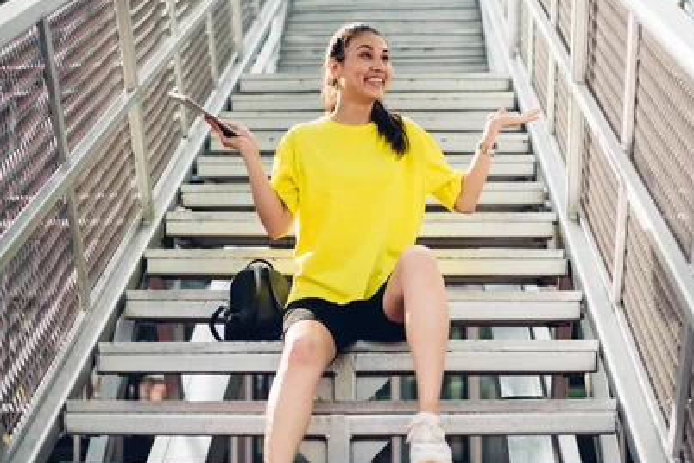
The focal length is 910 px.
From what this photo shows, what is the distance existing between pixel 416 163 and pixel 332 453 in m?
0.82

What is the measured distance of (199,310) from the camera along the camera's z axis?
110 inches

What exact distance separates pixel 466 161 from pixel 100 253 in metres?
1.69

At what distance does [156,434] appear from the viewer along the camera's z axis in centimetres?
231

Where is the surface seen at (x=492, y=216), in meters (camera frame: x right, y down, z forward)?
(0.52, -0.05, 3.19)

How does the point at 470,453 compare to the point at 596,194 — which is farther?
the point at 470,453

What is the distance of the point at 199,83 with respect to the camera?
4.09m

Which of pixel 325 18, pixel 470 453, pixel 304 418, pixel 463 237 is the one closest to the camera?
pixel 304 418

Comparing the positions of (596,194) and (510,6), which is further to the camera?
(510,6)

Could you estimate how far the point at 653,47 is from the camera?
2041 mm

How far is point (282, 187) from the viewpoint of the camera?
2447 millimetres

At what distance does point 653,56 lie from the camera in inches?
80.6

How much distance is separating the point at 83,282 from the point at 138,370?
0.30 m

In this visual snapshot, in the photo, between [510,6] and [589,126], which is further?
[510,6]

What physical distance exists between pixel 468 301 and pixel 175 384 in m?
1.95

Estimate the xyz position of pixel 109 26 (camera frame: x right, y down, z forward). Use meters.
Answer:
(-0.72, -0.62, 2.81)

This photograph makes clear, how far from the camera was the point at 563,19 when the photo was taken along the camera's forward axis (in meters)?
3.23

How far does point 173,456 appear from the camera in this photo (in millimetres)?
2559

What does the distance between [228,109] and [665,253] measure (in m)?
3.06

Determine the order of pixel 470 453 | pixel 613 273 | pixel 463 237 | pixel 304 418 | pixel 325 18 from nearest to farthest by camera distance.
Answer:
pixel 304 418
pixel 613 273
pixel 463 237
pixel 325 18
pixel 470 453

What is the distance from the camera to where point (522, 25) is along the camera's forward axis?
456 cm

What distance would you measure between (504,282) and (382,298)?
2.66ft

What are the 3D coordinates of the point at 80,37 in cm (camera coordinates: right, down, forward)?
(-73, -54, 255)
